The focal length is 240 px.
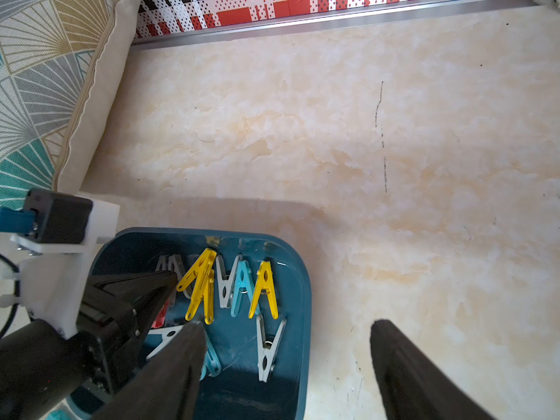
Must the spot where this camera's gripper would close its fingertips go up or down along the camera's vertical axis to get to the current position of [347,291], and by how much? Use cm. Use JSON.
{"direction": "down", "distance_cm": 3.0}

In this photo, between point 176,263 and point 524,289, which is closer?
point 524,289

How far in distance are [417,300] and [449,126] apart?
18.9cm

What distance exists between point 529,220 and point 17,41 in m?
0.601

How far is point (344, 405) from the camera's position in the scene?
21.8 cm

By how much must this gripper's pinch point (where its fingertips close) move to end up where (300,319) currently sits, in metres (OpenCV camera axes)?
(0.019, 0.056, 0.150)

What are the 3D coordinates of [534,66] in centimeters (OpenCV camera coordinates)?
(29.4, -15.5, 26.4)

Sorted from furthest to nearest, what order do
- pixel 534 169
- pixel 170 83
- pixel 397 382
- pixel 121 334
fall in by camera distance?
pixel 170 83 > pixel 534 169 > pixel 121 334 > pixel 397 382

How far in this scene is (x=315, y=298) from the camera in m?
0.251

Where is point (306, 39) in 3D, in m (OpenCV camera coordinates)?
(0.042, -0.251, 0.367)

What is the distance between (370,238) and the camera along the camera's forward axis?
256mm

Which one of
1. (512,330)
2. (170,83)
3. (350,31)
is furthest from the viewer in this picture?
(170,83)

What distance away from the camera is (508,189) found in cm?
23.6

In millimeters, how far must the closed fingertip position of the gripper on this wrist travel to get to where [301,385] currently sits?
107

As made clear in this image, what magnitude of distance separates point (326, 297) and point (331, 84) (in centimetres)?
26.6

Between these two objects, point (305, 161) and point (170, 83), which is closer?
point (305, 161)

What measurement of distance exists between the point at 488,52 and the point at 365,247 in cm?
27.5

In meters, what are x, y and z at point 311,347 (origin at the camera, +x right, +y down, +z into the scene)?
(0.032, 0.130, 0.239)

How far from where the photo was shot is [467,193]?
0.245 metres

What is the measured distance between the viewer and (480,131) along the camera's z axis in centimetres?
25.9

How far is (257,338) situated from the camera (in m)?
0.242

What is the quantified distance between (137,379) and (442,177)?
11.79 inches

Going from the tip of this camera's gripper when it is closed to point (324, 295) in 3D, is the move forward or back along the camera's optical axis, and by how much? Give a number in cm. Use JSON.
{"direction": "forward", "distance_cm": 15.4}

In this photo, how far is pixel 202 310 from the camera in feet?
0.901

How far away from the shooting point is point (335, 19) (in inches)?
15.13

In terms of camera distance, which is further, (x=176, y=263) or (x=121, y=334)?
(x=176, y=263)

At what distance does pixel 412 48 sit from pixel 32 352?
1.547 feet
